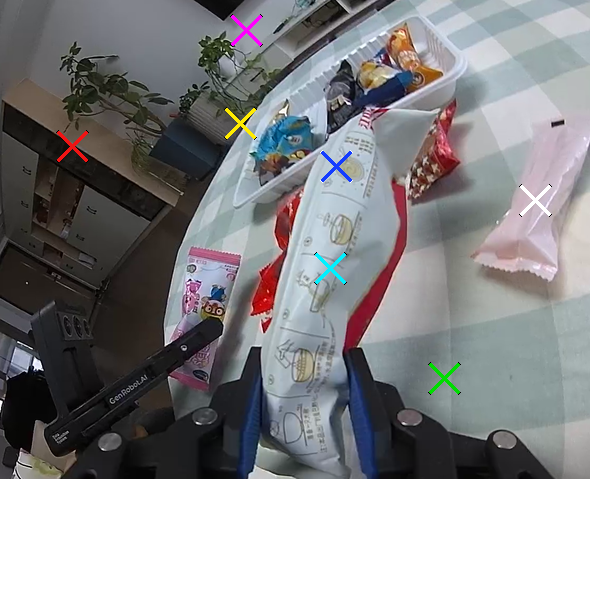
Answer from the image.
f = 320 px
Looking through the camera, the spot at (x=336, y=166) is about 11.2 centimeters away.
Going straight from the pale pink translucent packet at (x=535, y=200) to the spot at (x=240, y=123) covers 242.6 centimeters.
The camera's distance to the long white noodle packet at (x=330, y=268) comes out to 10.6 centimeters.
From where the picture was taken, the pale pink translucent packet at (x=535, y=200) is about 11.7 centimeters away.
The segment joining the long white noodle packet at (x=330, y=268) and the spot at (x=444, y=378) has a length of 8.1 centimeters.
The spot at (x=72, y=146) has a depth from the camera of 254.5 centimeters.
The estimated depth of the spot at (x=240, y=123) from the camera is 232.2 centimeters.
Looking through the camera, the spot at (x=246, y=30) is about 193.5 centimeters away.
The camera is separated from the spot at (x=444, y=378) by 12.7 centimeters.
